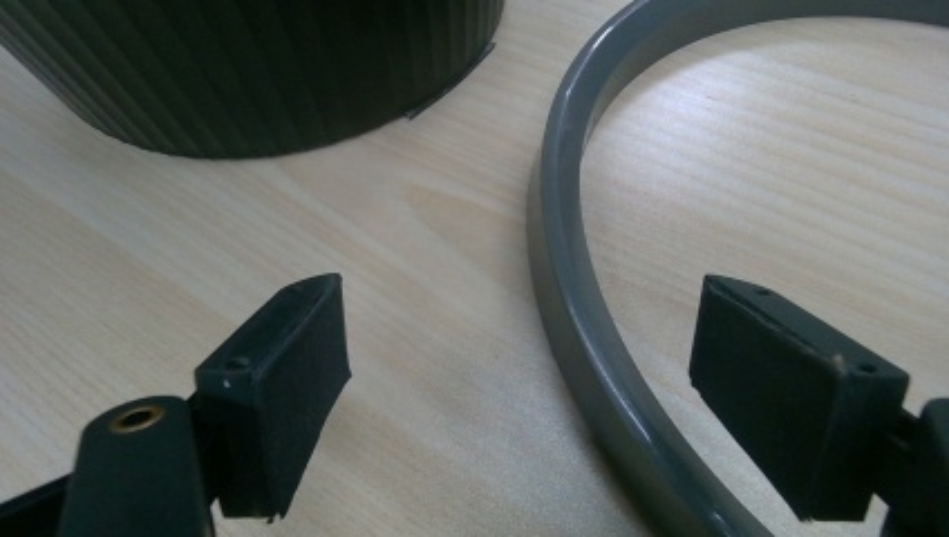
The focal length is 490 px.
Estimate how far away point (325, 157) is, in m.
0.169
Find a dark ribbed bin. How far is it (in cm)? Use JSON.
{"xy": [215, 79], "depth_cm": 13.9}
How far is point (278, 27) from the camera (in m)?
0.131
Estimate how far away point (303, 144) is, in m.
0.166
